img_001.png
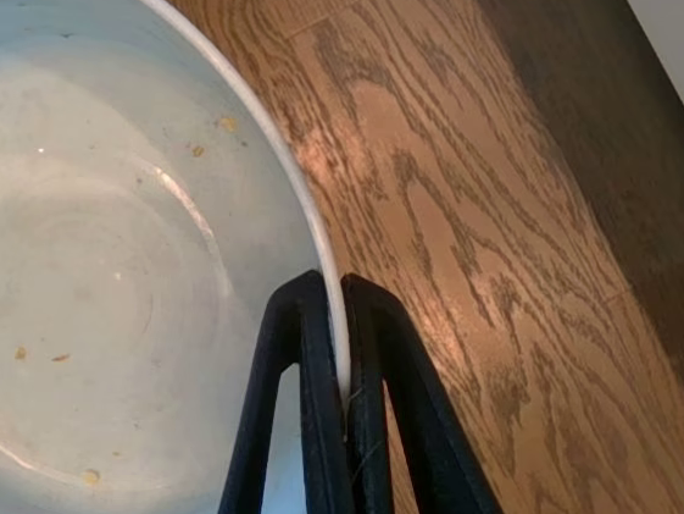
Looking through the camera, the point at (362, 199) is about 64.7 centimeters away.
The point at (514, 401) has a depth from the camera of 64.1 centimeters.
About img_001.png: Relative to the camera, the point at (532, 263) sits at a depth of 65.4 centimeters.
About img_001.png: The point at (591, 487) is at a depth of 64.1 centimeters.
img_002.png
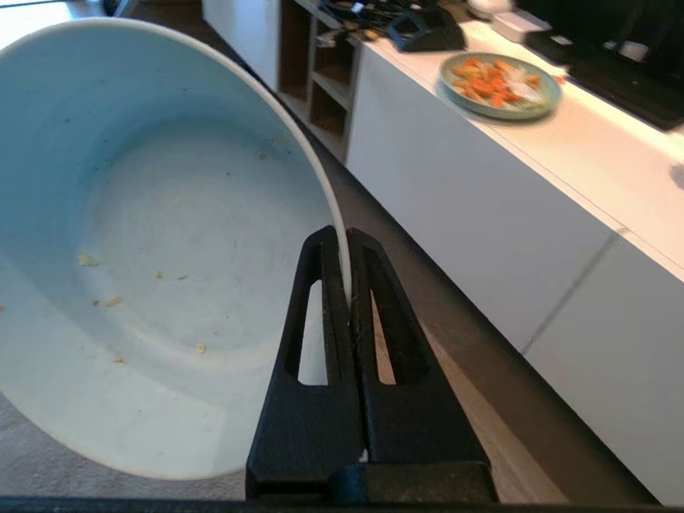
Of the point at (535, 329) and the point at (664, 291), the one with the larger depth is the point at (535, 329).
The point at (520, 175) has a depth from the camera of 69.9 centimeters.
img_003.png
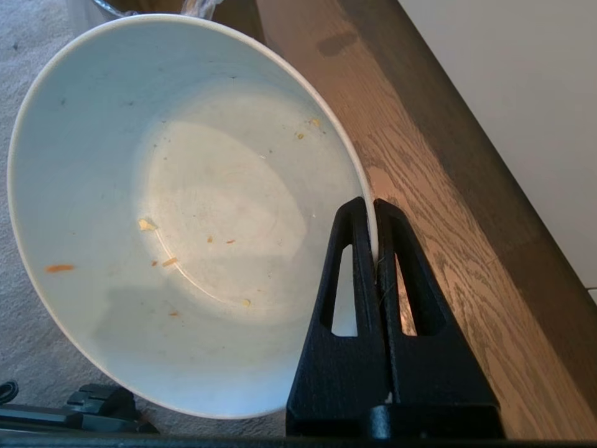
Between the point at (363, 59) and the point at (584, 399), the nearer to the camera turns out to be the point at (584, 399).
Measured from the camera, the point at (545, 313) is 64.7 centimeters away.
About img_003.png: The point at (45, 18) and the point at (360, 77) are 63.5 centimeters apart.
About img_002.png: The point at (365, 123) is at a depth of 98.6 centimeters.
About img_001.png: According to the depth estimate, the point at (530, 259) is 65.4 centimeters from the camera.
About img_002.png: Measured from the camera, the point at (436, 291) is 102.8 centimeters away.
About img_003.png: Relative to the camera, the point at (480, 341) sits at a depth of 64.3 centimeters.
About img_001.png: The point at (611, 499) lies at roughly 64.2 centimeters from the camera.
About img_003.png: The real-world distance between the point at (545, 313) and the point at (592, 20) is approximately 48.1 centimeters.
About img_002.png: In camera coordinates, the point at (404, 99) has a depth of 85.4 centimeters.
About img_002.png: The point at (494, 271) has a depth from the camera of 80.9 centimeters.
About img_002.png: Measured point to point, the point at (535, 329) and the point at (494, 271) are 11.4 centimeters apart.
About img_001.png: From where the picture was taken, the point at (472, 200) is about 65.5 centimeters away.
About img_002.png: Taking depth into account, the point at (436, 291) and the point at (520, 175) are 38.7 centimeters apart.
